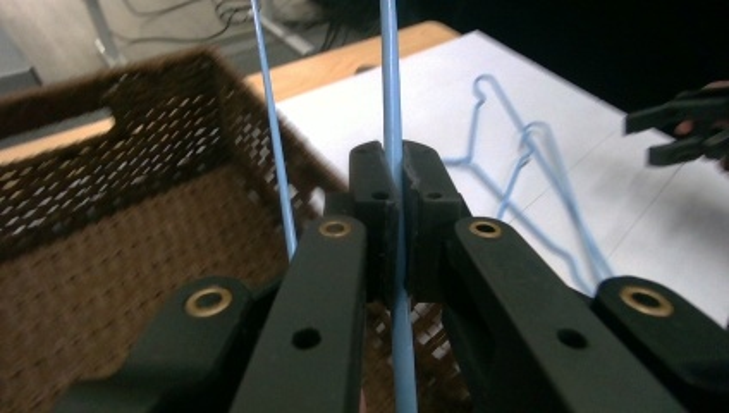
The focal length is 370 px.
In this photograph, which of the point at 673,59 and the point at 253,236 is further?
the point at 673,59

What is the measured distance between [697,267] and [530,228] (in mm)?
179

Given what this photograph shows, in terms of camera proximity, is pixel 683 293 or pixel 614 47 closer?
pixel 683 293

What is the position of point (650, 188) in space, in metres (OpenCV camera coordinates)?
(0.359, -0.023, 0.464)

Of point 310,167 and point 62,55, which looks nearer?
point 310,167

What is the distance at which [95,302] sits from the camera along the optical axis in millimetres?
278

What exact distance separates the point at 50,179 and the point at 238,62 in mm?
1572

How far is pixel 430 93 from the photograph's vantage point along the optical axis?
0.534 metres

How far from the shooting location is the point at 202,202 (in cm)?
35.0

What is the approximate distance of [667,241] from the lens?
408 millimetres

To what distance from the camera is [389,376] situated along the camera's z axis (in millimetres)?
274

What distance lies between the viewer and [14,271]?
11.18 inches

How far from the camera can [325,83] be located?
548mm

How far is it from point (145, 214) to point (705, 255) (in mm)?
573

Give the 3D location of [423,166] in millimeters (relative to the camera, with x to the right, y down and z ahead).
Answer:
(16, -11, 100)

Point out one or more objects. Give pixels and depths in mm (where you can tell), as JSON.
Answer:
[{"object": "hanger wire", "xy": [389, 86]}, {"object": "basket", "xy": [102, 171], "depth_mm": 317}]

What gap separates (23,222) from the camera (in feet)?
0.967

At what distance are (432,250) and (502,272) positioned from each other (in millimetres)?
24
